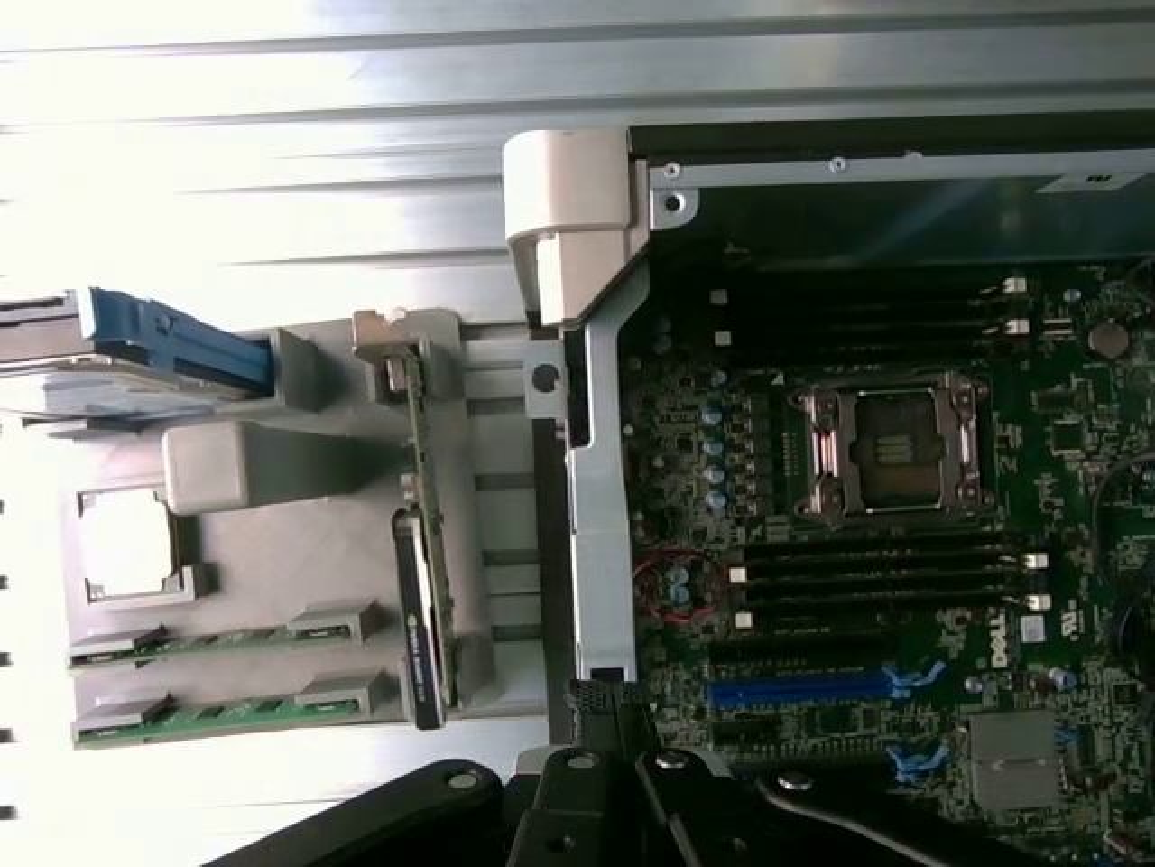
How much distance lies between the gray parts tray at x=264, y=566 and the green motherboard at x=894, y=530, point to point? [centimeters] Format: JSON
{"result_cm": 32.1}
